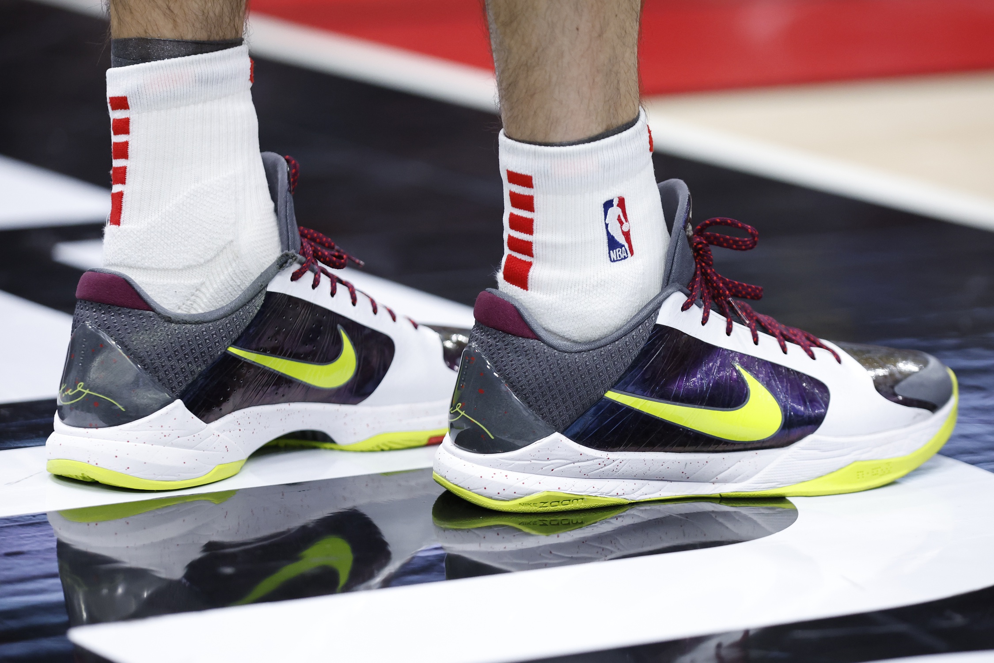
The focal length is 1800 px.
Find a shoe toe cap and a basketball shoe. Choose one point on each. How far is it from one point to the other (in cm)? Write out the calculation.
Shoe toe cap: at (904, 375), depth ≈ 110.7 cm
Basketball shoe: at (685, 398), depth ≈ 104.6 cm
Difference in the image plane ≈ 14.2 cm
Depth difference = 110.7 - 104.6 = 6.1 cm
Distance = sqrt(difference in the image plane^2 + depth difference^2) = sqrt(14.2^2 + 6.1^2) = 15.5 cm
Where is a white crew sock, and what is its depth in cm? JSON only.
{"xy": [189, 181], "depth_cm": 106.7}
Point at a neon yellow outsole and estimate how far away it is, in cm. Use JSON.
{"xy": [811, 486], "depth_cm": 107.5}
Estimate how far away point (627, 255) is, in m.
1.037
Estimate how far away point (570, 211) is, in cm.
102.1
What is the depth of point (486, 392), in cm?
103.3
